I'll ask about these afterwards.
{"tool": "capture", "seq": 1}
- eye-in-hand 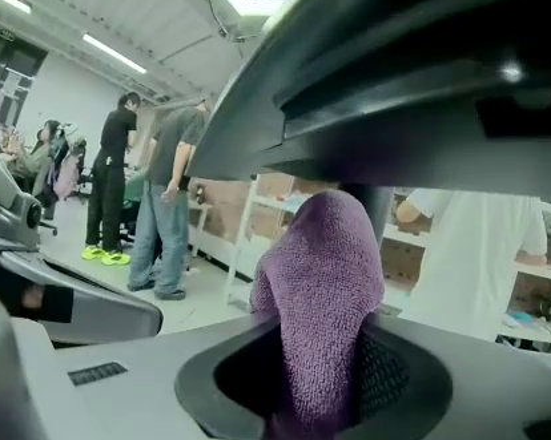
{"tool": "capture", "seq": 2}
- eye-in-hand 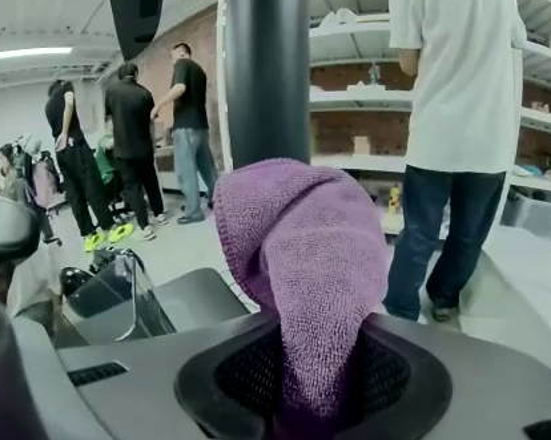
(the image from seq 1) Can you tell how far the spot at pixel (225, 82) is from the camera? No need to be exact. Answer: roughly 11 ft
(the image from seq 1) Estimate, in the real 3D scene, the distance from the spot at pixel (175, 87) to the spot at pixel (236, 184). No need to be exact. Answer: roughly 9 ft
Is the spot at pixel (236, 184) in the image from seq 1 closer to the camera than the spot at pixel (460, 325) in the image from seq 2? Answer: no
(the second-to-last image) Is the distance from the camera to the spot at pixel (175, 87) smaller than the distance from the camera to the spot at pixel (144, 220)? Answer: no
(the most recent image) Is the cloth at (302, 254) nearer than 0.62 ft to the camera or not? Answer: yes
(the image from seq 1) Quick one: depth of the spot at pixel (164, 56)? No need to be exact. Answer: roughly 9 ft
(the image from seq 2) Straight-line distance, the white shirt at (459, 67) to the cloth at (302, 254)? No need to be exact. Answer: roughly 2 ft
